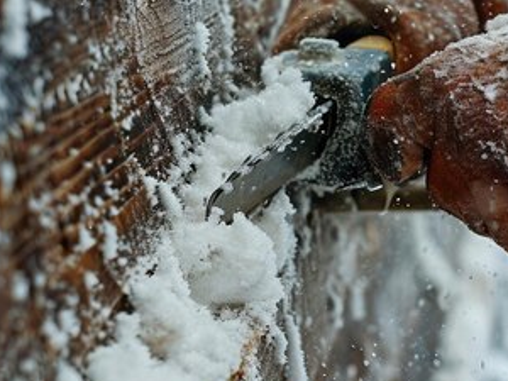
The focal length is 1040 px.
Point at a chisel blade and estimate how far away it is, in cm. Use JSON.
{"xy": [273, 166], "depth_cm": 58.8}
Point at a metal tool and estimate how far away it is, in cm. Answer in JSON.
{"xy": [319, 132], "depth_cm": 64.5}
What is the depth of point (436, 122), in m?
0.621
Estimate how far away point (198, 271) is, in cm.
52.0
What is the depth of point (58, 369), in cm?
40.5
